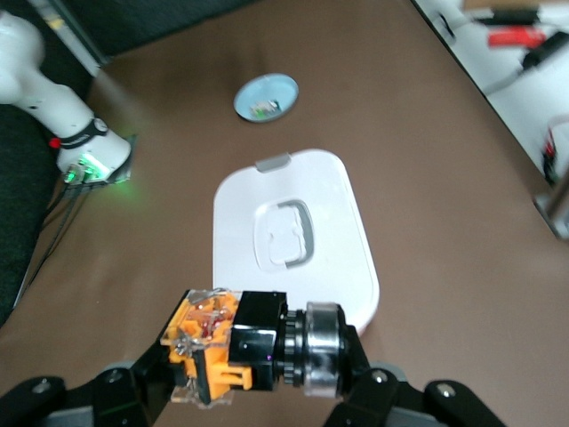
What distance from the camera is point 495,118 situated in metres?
0.740

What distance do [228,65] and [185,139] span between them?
0.344m

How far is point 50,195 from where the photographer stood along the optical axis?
1.046 m

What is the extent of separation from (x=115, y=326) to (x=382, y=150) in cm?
68.9

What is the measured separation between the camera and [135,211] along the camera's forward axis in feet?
2.916

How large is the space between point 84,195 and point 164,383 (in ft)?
3.348

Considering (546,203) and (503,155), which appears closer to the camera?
(546,203)

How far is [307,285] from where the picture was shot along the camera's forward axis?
0.480 meters

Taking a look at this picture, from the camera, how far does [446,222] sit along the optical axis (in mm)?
638

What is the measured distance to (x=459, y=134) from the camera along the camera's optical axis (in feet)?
2.434

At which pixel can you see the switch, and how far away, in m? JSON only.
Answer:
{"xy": [253, 343], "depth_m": 0.122}

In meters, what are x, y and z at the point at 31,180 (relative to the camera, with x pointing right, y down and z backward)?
(-0.753, -0.104, -1.005)

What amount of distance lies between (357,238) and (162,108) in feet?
2.952

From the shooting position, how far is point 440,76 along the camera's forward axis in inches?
33.72

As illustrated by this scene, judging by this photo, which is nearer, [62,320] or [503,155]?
[503,155]

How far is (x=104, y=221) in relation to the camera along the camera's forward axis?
0.901 meters

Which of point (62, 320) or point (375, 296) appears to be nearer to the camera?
point (375, 296)

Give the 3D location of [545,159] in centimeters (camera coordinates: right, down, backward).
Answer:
(49.8, -10.7, -65.6)
